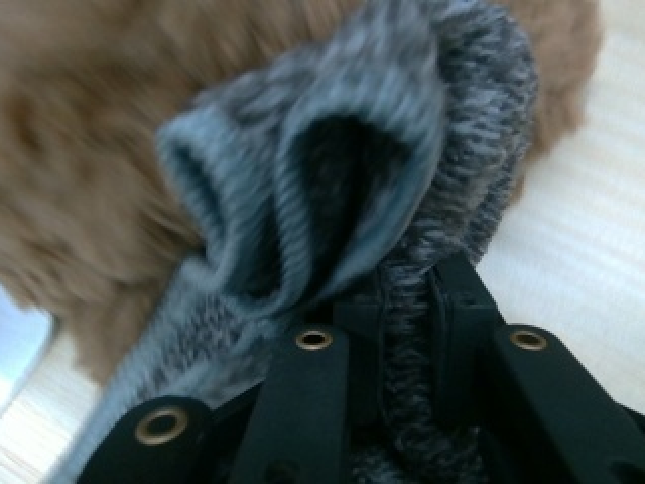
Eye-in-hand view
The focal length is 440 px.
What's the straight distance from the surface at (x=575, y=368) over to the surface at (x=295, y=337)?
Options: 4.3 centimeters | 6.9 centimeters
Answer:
4.3 centimeters
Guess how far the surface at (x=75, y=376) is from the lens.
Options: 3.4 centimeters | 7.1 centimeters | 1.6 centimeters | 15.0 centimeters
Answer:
15.0 centimeters
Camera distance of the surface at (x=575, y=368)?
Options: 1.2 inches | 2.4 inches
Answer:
2.4 inches
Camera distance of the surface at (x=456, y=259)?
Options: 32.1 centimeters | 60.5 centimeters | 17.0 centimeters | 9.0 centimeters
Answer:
9.0 centimeters
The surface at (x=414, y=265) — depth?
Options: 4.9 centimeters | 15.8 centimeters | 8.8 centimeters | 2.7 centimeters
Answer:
8.8 centimeters
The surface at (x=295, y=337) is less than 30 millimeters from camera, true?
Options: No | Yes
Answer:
No
